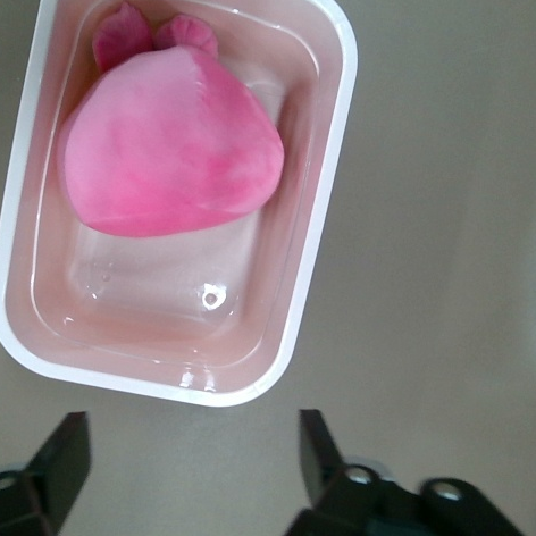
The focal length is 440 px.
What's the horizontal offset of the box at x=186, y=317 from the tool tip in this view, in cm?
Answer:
left 2.5
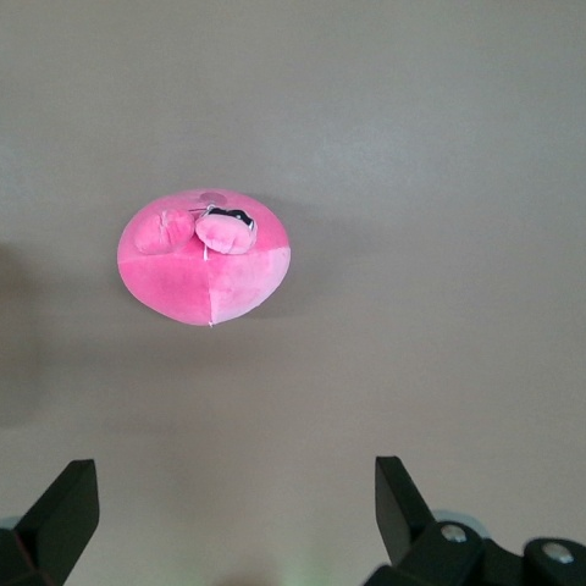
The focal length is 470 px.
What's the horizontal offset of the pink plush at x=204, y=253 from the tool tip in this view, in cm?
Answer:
left 4.6
